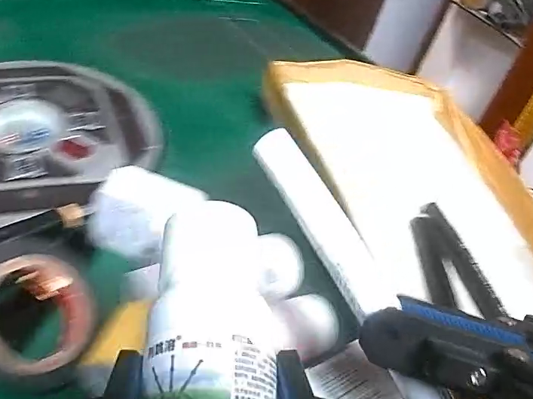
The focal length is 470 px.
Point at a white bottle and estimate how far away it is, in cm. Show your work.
Position in the image: (205, 332)
Edge pixels: (145, 350), (275, 350)
Size in the image = 275 - 145 = 130 px
Physical size ≈ 3.1 cm
Distance from the camera = focal length · physical size / size in the image = 470 · 3.1 / 130 = 11.2 cm
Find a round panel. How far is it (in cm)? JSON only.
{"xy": [20, 140], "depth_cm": 27.8}
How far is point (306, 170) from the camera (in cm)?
15.2
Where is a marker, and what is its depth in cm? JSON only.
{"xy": [310, 204], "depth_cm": 14.8}
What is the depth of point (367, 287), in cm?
13.6
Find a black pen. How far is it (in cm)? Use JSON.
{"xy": [32, 226], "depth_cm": 22.1}
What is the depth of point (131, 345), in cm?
16.5
